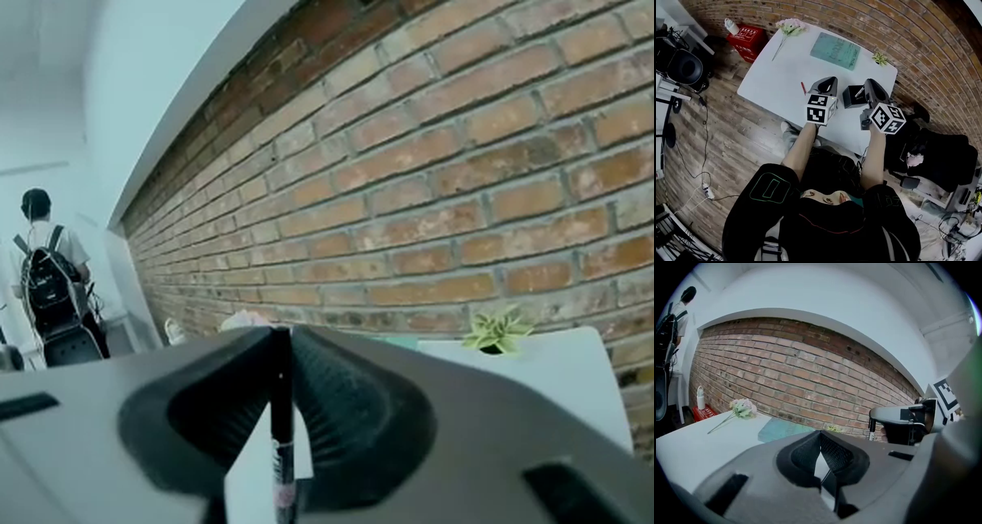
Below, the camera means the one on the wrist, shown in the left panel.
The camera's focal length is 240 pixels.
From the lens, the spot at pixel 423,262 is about 16.9 inches away.
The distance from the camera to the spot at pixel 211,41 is 12.3 inches.
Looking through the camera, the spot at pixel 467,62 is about 10.5 inches away.
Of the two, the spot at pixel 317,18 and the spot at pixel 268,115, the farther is the spot at pixel 268,115.
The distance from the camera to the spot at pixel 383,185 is 16.4 inches.
